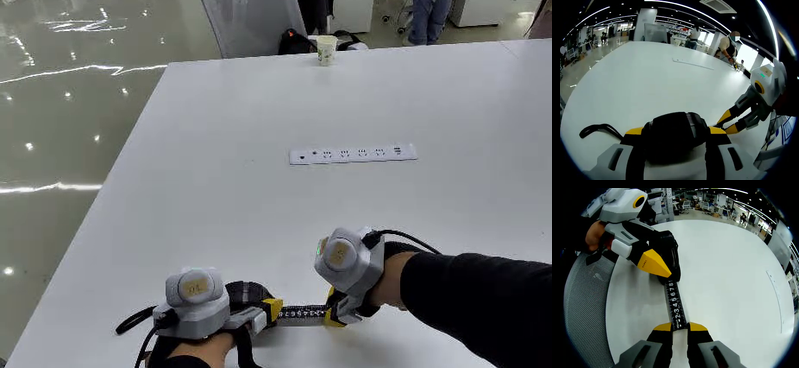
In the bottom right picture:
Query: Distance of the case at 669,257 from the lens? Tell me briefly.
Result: 13.2 cm, roughly.
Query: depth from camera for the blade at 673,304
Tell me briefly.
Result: Its depth is about 12.3 cm.
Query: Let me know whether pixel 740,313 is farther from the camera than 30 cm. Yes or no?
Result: No.
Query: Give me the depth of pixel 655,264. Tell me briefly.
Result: 11.1 cm or so.
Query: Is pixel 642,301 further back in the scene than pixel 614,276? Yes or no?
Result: No.
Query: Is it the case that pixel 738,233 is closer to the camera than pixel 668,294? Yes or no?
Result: No.
